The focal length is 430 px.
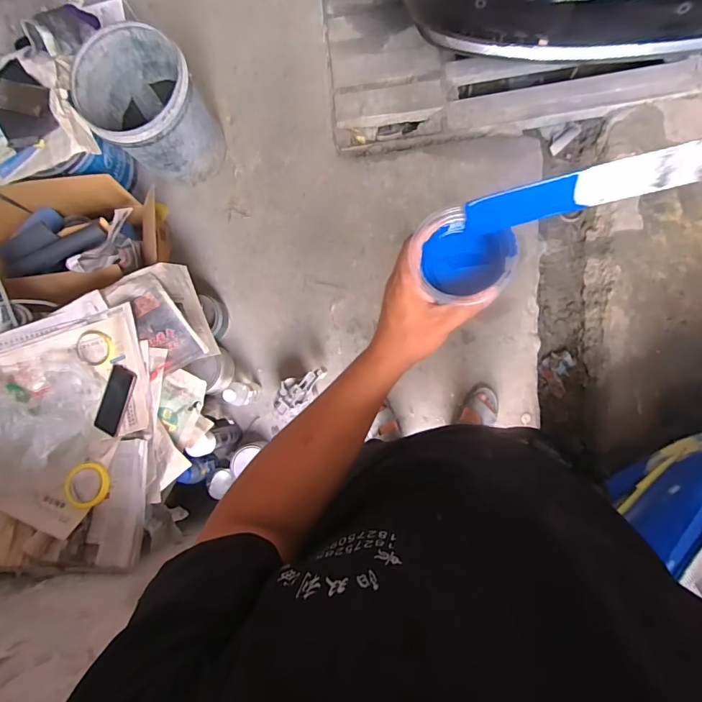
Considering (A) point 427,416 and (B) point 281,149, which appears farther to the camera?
(B) point 281,149

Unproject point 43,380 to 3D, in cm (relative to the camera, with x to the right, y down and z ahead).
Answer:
(-70.4, 6.7, 98.0)

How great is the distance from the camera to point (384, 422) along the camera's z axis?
1312 millimetres

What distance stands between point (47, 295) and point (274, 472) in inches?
38.45

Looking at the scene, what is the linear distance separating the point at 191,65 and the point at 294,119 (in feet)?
1.304

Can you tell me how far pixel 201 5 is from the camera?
1.496 metres

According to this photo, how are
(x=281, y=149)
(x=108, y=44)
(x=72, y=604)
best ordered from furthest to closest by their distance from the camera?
(x=281, y=149) → (x=108, y=44) → (x=72, y=604)

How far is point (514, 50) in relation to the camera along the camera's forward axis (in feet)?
4.292

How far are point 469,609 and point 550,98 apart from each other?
62.39 inches

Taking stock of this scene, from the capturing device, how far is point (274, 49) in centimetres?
148.0

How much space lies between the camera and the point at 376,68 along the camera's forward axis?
1.460 m

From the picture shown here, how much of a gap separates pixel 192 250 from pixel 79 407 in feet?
2.129

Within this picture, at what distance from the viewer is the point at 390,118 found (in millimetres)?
1467

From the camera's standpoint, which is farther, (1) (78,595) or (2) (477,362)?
(2) (477,362)

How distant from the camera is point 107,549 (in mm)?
956

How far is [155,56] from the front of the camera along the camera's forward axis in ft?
4.038

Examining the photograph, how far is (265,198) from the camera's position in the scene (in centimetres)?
145.4

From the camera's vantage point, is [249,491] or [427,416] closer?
[249,491]

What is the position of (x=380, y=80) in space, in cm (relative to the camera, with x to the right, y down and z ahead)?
(9.9, -92.2, 146.1)

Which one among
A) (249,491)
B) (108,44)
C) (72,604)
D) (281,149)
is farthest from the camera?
(281,149)

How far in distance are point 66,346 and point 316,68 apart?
1196 millimetres

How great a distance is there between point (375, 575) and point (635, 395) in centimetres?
137.2

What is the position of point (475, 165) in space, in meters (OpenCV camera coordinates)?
(0.415, -0.618, 1.423)
